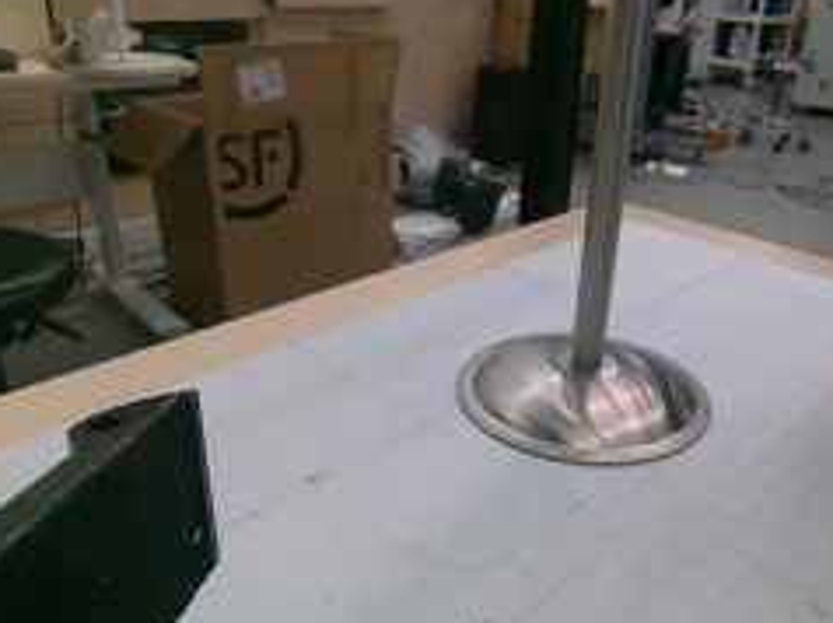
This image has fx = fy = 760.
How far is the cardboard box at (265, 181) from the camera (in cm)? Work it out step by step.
True span ≈ 57.0 cm
Endpoints: (150, 187), (391, 176)
Span in pixels = √((391 − 150)² + (187 − 176)²) = 241 px
Depth = focal length × true span ÷ span in pixels = 760 × 57.0 ÷ 241 = 179.8 cm
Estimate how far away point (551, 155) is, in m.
1.830
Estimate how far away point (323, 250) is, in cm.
188.7
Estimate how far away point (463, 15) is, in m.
3.203
